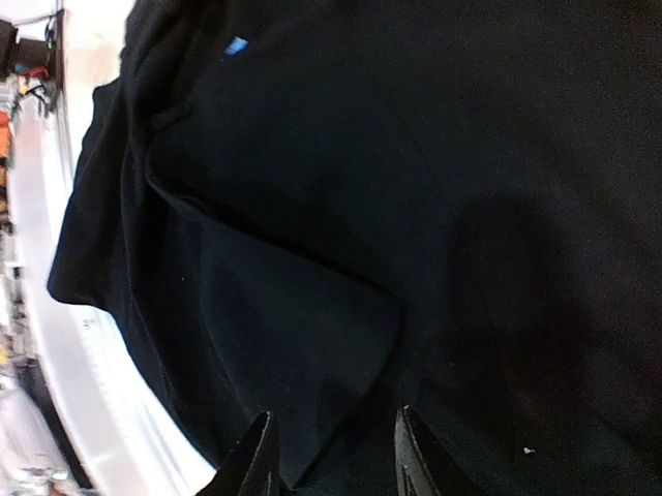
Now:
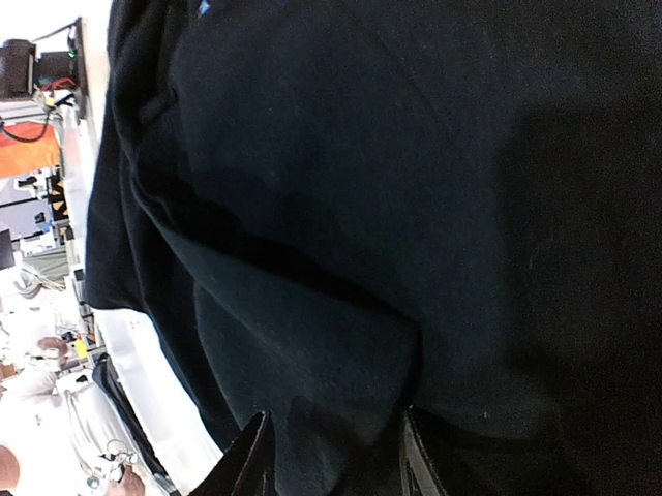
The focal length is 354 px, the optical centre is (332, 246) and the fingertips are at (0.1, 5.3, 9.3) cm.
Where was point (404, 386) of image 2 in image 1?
[390, 351]
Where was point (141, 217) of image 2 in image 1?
[140, 212]
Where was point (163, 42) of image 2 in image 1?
[184, 65]
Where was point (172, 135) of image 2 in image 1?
[182, 145]
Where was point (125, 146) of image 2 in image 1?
[135, 146]
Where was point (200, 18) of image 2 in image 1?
[233, 54]
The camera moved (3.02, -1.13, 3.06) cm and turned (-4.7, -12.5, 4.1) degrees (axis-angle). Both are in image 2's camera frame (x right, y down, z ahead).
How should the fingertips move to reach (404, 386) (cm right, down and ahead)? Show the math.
Same point in image 1: (390, 351)
Lens distortion: small
With the camera's turn undone = (390, 351) rotated by (4.7, 12.5, -4.1) degrees = (478, 318)
Shift in x = 478 − 404 = 74 px
Pixels from centre = 478 − 332 = 146 px
Depth = (focal length × move right − pixels from centre × move ahead) / shift = (354 × 3.02 − 146 × 3.06) / 74 = (1069.08 − 446.76) / 74 = 622.32 / 74 = 8.4 cm
Right of the camera ≈ 1.8 cm
Down from the camera ≈ 3.6 cm
Offset = (right, down, depth) − fingertips = (1.8, 3.6, 8.4) − (0.1, 5.3, 9.3) = (1.7, -1.7, -0.9) cm
Is that point where the fingertips would close? no
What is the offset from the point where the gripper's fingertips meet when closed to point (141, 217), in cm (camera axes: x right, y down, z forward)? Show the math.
Same point in image 1: (140, 212)
Lens distortion: significant, but it mostly cancels in the depth
With the camera's turn undone = (140, 212) rotated by (4.7, 12.5, -4.1) degrees = (227, 197)
Shift in x = 227 − 141 = 86 px
Pixels from centre = 227 − 332 = -105 px
Depth = (focal length × move right − pixels from centre × move ahead) / shift = (354 × 3.02 − (-105) × 3.06) / 86 = (1069.08 − (-321.3)) / 86 = 1390.38 / 86 = 16.2 cm
Right of the camera ≈ -9.8 cm
Down from the camera ≈ -1.5 cm
Offset = (right, down, depth) − fingertips = (-9.8, -1.5, 16.2) − (0.1, 5.3, 9.3) = (-9.9, -6.8, 6.9) cm
Is that point where the fingertips would close? no
